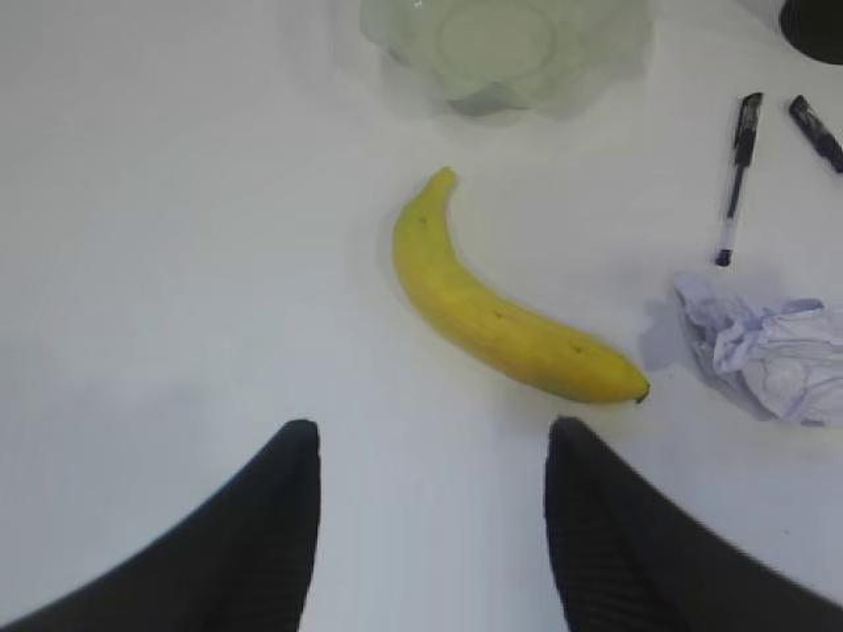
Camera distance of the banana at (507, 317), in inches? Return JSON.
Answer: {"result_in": 14.8}
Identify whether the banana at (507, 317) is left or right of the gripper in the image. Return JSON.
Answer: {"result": "right"}
